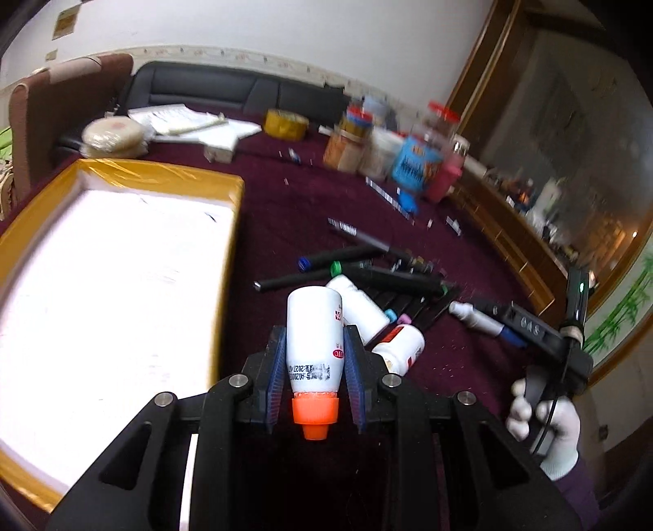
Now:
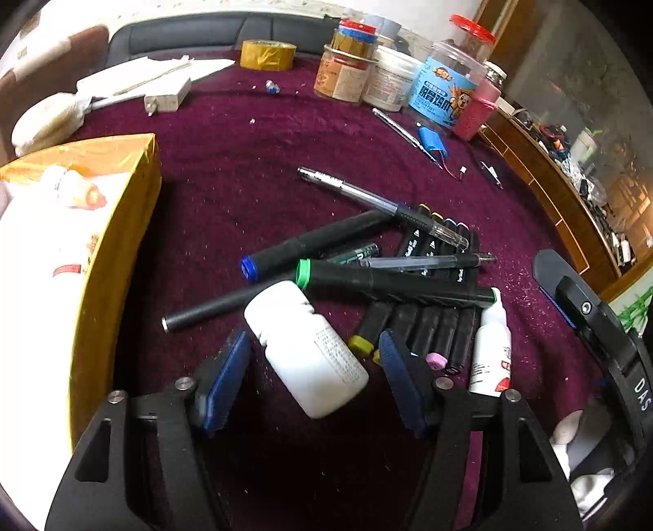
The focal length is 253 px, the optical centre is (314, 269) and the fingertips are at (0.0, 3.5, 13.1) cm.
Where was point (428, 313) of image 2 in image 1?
[416, 300]
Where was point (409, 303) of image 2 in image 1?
[405, 294]
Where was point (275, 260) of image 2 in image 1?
[318, 261]
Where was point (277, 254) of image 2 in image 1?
[319, 258]
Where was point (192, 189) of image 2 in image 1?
[257, 220]
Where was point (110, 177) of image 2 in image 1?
[211, 201]
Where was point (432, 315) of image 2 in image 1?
[418, 301]
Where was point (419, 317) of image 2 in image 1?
[412, 301]
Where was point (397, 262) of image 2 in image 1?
[389, 272]
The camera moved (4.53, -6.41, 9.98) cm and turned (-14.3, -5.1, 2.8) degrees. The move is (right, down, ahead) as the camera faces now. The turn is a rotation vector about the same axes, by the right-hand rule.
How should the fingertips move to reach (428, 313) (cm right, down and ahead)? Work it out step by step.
In image 1: (416, 300)
Lens distortion: small
Corrected for the turn = (416, 300) rotated by (14.3, 5.1, -2.8) degrees = (444, 231)
Parallax in y = 231 - 313 = -82 px
Pixels from centre = 231 - 269 = -38 px
Depth = (focal length * move down - pixels from centre * move ahead) / parallax = (253 * (-6.41) - (-38) * 9.98) / (-82) = (-1621.73 - (-379.24)) / (-82) = -1242.49 / (-82) = 15.2 cm
Right of the camera ~ 7.4 cm
Down from the camera ~ 2.9 cm
Offset = (right, down, depth) - fingertips = (7.4, 2.9, 15.2) - (0.0, 3.5, 13.1) = (7.4, -0.6, 2.1) cm
If I closed now, would that point be between the fingertips? no
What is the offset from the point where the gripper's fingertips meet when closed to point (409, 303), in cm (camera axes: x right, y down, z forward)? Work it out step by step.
In image 1: (405, 294)
Lens distortion: small
Corrected for the turn = (405, 294) rotated by (14.3, 5.1, -2.8) degrees = (432, 225)
Parallax in y = 225 - 303 = -78 px
Pixels from centre = 225 - 269 = -44 px
Depth = (focal length * move down - pixels from centre * move ahead) / parallax = (253 * (-6.41) - (-44) * 9.98) / (-78) = (-1621.73 - (-439.12)) / (-78) = -1182.61 / (-78) = 15.2 cm
Right of the camera ~ 6.0 cm
Down from the camera ~ 2.1 cm
Offset = (right, down, depth) - fingertips = (6.0, 2.1, 15.2) - (0.0, 3.5, 13.1) = (6.0, -1.4, 2.1) cm
If I closed now, would that point be between the fingertips? no
